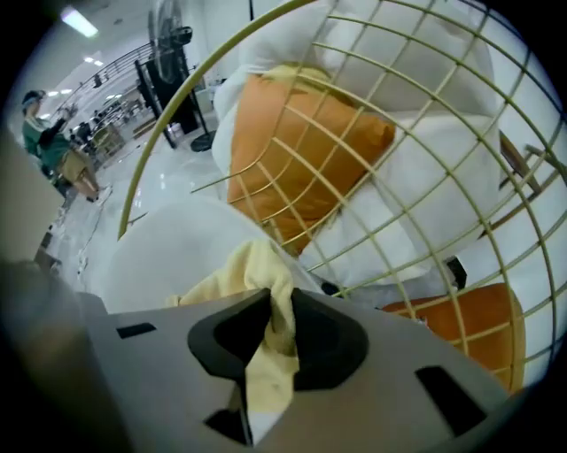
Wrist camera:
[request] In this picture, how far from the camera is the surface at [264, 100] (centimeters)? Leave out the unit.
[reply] 23.0
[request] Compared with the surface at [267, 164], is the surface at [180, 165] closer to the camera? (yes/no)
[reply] No
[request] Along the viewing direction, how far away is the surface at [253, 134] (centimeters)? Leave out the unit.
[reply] 28.2
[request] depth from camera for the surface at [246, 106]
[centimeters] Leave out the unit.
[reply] 26.5
